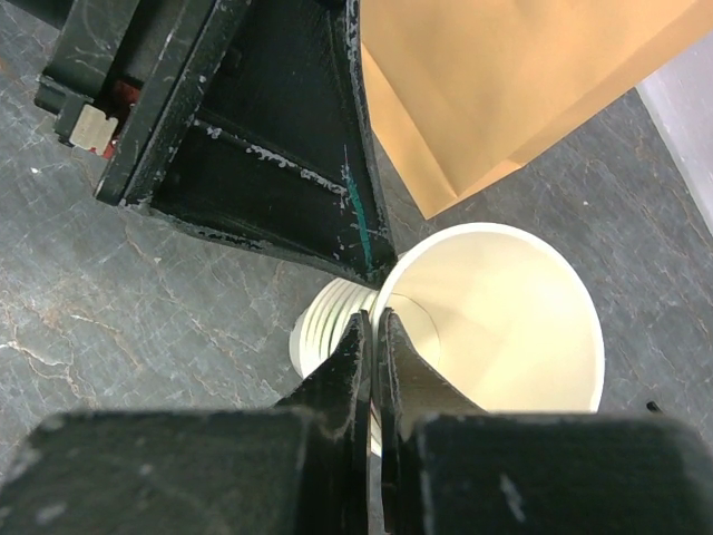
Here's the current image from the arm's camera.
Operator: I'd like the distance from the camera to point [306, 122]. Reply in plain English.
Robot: From the lens, point [306, 122] is about 12.2 centimeters away.
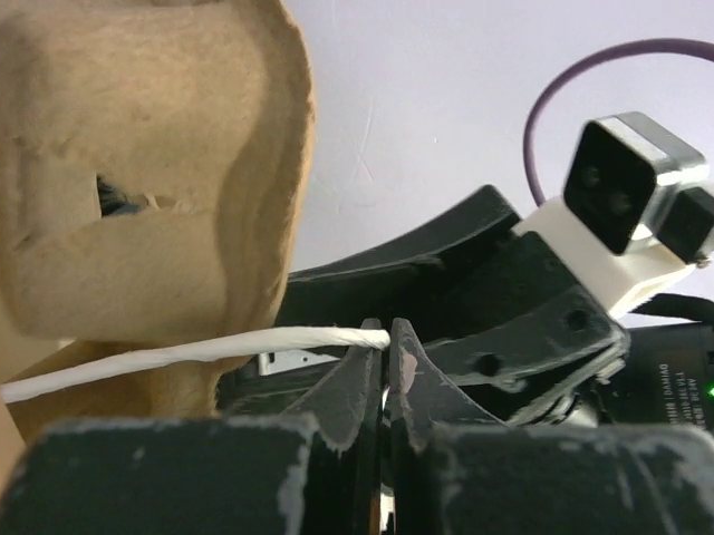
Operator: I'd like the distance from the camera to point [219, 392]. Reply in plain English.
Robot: From the lens, point [219, 392] is about 15.8 centimeters away.
